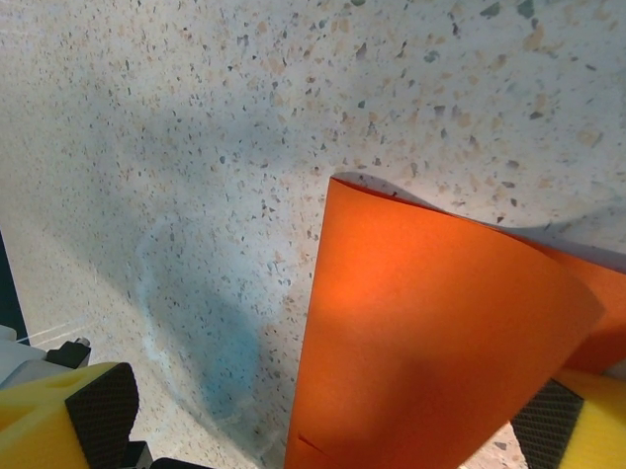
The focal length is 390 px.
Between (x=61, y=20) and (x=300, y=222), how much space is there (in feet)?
0.674

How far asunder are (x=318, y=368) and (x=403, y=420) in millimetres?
33

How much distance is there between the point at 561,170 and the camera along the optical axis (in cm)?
7.7

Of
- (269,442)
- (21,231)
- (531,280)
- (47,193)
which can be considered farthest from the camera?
(21,231)

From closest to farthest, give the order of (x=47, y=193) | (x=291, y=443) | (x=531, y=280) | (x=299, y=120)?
(x=531, y=280) → (x=299, y=120) → (x=291, y=443) → (x=47, y=193)

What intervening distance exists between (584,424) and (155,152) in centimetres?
18.5

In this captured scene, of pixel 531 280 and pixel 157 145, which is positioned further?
pixel 157 145

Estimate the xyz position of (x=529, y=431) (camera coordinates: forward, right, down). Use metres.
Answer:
(0.083, 0.047, 0.043)

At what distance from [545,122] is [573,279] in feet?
0.105

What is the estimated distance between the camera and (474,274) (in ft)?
0.296

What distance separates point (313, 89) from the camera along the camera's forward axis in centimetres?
11.3

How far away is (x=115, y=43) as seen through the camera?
186 mm

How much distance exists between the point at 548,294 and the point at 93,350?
372 millimetres

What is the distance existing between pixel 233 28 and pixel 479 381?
13.0 centimetres

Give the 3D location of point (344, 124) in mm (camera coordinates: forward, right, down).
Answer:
(109, 9, -31)

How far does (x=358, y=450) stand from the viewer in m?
0.131

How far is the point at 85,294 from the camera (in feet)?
1.049

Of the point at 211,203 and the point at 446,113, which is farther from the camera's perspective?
the point at 211,203

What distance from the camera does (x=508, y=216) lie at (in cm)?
8.5

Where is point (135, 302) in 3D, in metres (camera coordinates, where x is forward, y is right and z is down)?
(0.247, -0.113, 0.044)

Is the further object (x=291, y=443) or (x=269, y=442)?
(x=269, y=442)

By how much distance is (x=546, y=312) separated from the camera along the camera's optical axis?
0.081m

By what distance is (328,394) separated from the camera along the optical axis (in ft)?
0.438
